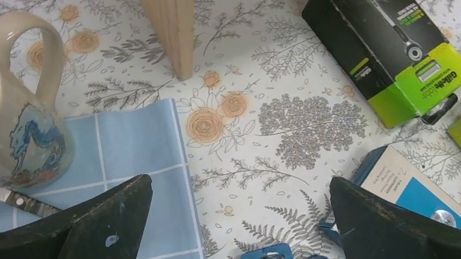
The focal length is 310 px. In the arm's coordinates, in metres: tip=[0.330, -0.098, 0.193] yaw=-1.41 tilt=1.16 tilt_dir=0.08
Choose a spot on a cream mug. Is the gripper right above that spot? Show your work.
Cream mug: pixel (36, 145)
Going straight down, the gripper lands at: (212, 208)
Offset right in the picture ≈ -0.138 m
Offset up in the picture ≈ 0.038 m
Picture right, in the arm's axes = (cos(yaw), sin(yaw)) = (cos(-1.41), sin(-1.41)) = (0.160, -0.987)
Picture up, in the arm's axes = (-sin(yaw), cos(yaw)) = (0.987, 0.160)
Move = offset right × picture right + offset up × picture up = -0.138 × (0.160, -0.987) + 0.038 × (0.987, 0.160) = (0.015, 0.142) m
New position = tip + move = (0.330, -0.098) + (0.015, 0.142) = (0.345, 0.044) m
Distance to move = √(0.015² + 0.142²) = 0.143 m
Lined up (within 0.02 m)? 0.143 ≥ 0.02, so no
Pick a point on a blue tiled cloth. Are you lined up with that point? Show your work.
Blue tiled cloth: pixel (123, 145)
Going straight down, the gripper lands at: (212, 208)
Offset right in the picture ≈ -0.092 m
Offset up in the picture ≈ 0.061 m
Picture right, in the arm's axes = (cos(yaw), sin(yaw)) = (cos(-1.41), sin(-1.41)) = (0.160, -0.987)
Picture up, in the arm's axes = (-sin(yaw), cos(yaw)) = (0.987, 0.160)
Move = offset right × picture right + offset up × picture up = -0.092 × (0.160, -0.987) + 0.061 × (0.987, 0.160) = (0.045, 0.101) m
New position = tip + move = (0.330, -0.098) + (0.045, 0.101) = (0.375, 0.003) m
Distance to move = √(0.045² + 0.101²) = 0.111 m
Lined up (within 0.02 m)? 0.111 ≥ 0.02, so no
